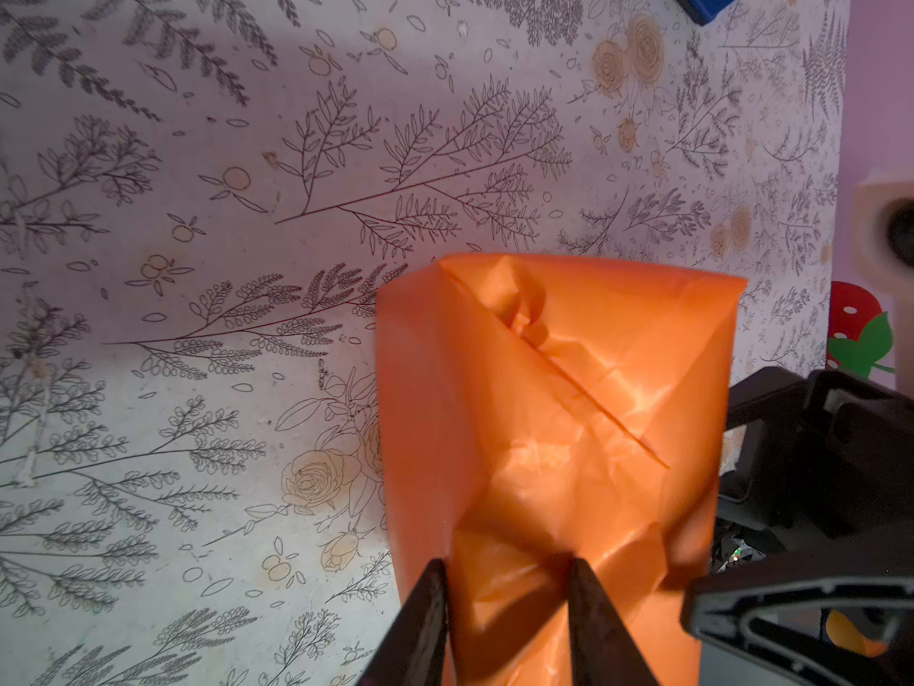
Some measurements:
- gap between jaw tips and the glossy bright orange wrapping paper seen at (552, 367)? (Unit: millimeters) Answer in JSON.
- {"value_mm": 51}
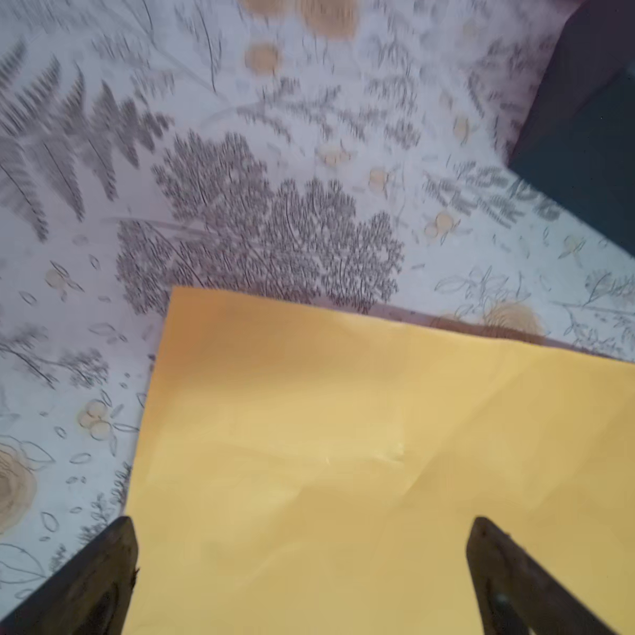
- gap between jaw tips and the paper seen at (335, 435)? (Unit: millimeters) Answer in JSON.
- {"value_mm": 89}
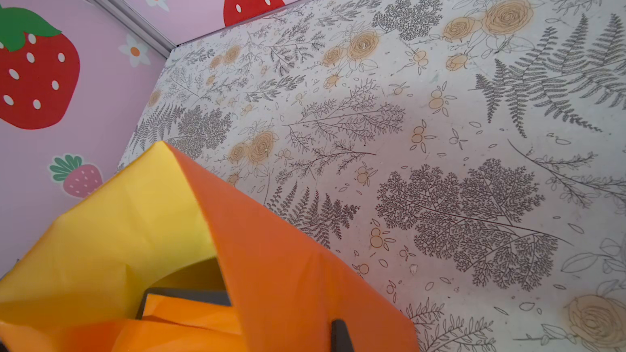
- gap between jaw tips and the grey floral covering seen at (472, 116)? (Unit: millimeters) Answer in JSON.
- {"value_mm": 217}
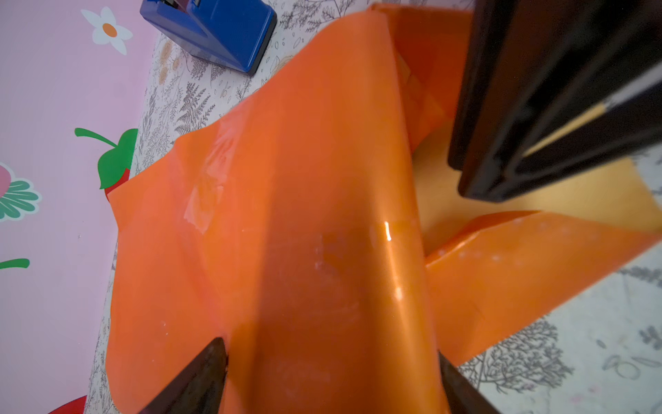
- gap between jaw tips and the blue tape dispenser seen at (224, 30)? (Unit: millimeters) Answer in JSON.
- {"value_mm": 246}
